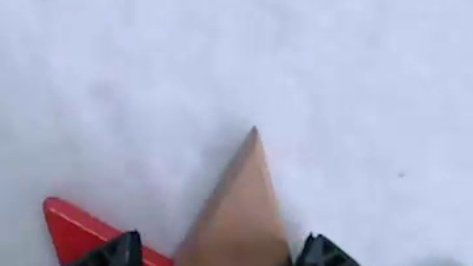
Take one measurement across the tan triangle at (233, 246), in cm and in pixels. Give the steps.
Real span ≈ 2.5 cm
Edge pixels: (173, 260), (287, 235)
Span in the image = √((287 - 173)² + (260 - 235)²) = 117 px
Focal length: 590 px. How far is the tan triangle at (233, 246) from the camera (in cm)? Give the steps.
Depth = focal length · real span / span in the image = 590 · 2.5 / 117 = 12.6 cm
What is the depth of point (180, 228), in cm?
12.8
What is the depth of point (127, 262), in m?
0.115
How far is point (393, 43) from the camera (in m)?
0.115
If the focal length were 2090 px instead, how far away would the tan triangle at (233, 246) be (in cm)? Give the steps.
Depth = focal length · real span / span in the image = 2090 · 2.5 / 117 = 44.7 cm
